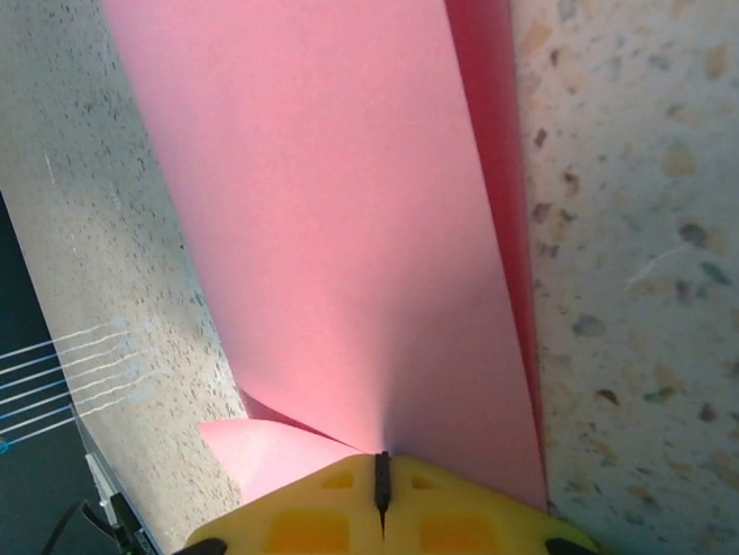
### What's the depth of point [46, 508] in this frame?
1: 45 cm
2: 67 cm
2: 67 cm

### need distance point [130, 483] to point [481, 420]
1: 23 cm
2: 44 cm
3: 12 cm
2: 44 cm

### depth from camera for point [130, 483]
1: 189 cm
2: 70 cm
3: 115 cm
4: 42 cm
4: 42 cm

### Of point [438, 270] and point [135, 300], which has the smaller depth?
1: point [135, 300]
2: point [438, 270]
2: point [438, 270]

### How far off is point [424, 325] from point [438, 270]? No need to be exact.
1 cm.

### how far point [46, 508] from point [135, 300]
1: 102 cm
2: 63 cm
2: 63 cm

